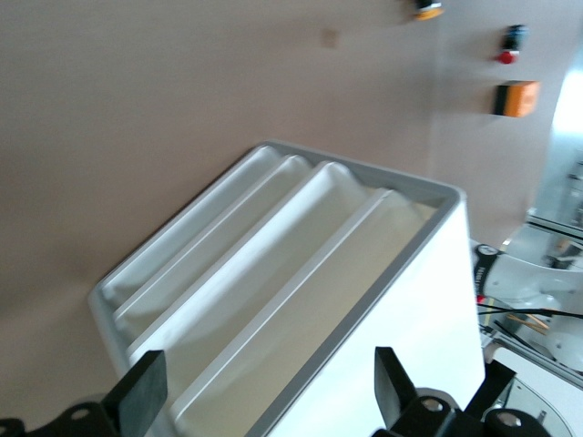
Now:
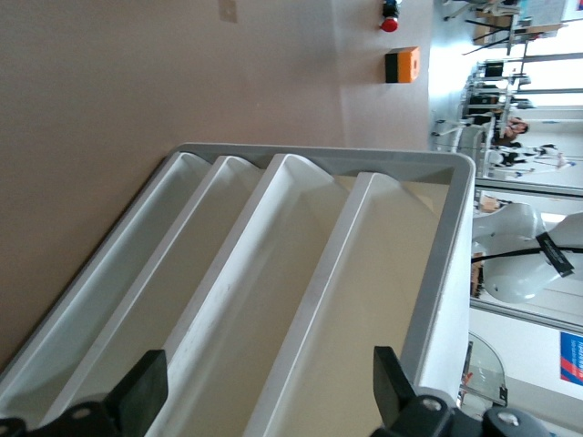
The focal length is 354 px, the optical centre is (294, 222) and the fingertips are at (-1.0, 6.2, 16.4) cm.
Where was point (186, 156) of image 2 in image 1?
[266, 149]
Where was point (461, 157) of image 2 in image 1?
[454, 190]
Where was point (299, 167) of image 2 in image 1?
[339, 175]
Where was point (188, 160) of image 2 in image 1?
[266, 153]
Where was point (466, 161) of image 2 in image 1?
[459, 194]
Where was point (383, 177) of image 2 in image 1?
[398, 194]
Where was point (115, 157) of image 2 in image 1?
[214, 141]
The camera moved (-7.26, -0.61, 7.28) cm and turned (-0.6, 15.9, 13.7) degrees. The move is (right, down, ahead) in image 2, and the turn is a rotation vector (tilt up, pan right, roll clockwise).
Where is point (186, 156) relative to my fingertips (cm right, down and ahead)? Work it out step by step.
Same point in image 1: (266, 149)
Lens distortion: small
Without the rotation = (266, 149) rotated by (0.6, -15.9, -13.7) degrees = (144, 162)
Parallax in x = 144 - 186 = -42 px
Pixels from centre = 144 - 294 = -150 px
Depth = (focal length × move right - pixels from centre × move ahead) / parallax = (354 × (-7.26) - (-150) × 7.28) / (-42) = (-2570.04 - (-1092)) / (-42) = -1478.04 / (-42) = 35.2 cm
Right of the camera = (x - centre x) × depth / focal length = (186 - 294) × 35.2 / 354 = -10.7 cm
Down from the camera = (y - centre y) × depth / focal length = (156 - 222) × 35.2 / 354 = -6.6 cm
Offset = (right, down, depth) - fingertips = (-10.7, -6.6, 35.2) - (-1.0, 6.2, 16.4) = (-9.7, -12.8, 18.8) cm
Is that point where the fingertips would close? no
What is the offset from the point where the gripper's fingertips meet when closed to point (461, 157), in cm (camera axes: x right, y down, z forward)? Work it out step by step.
Same point in image 1: (454, 190)
Lens distortion: small
Without the rotation = (454, 190) rotated by (0.6, -15.9, -13.7) degrees = (336, 166)
Parallax in x = 336 - 461 = -125 px
Pixels from centre = 336 - 294 = 42 px
Depth = (focal length × move right - pixels from centre × move ahead) / parallax = (354 × (-7.26) - 42 × 7.28) / (-125) = (-2570.04 - 305.76) / (-125) = -2875.8 / (-125) = 23.0 cm
Right of the camera = (x - centre x) × depth / focal length = (461 - 294) × 23.0 / 354 = 10.9 cm
Down from the camera = (y - centre y) × depth / focal length = (157 - 222) × 23.0 / 354 = -4.2 cm
Offset = (right, down, depth) - fingertips = (10.9, -4.2, 23.0) - (-1.0, 6.2, 16.4) = (11.9, -10.4, 6.6) cm
Is that point where the fingertips would close? no
